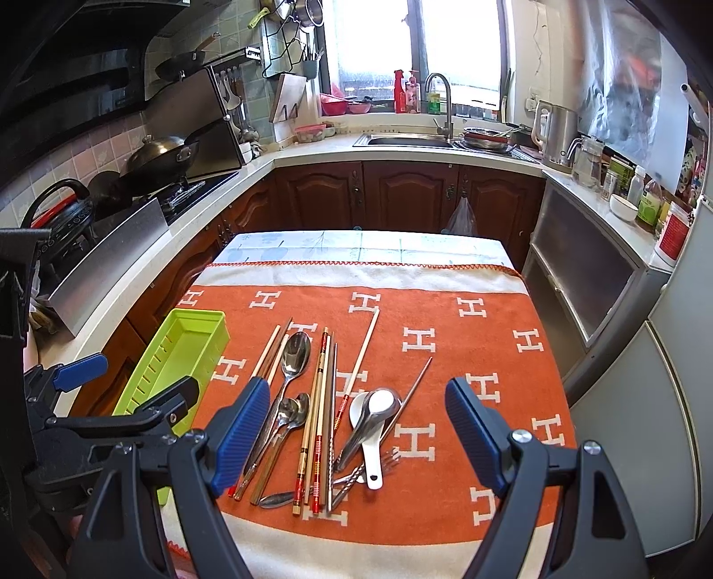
Work out how far the surface at (198, 408) is from the surface at (419, 499). Give it in m. Tell me briefly. Answer: About 0.298 m, straight-line.
Say the depth of the surface at (238, 99). Give it in m. Answer in a sentence. Answer: That's 0.842 m.
So how far is the surface at (413, 417) from the surface at (238, 99)? Give it in m. Answer in a sentence. Answer: I'd say 1.301 m.
Is the surface at (413, 417) nearer the camera than the surface at (419, 499) is? True or false? Answer: false
Report the depth value at the surface at (230, 99). Give it in m. Answer in a sentence. Answer: That's 0.831 m.
What's the camera depth reading for the surface at (311, 147)? Give it in m. Tell me briefly. Answer: Somewhere near 1.026 m.
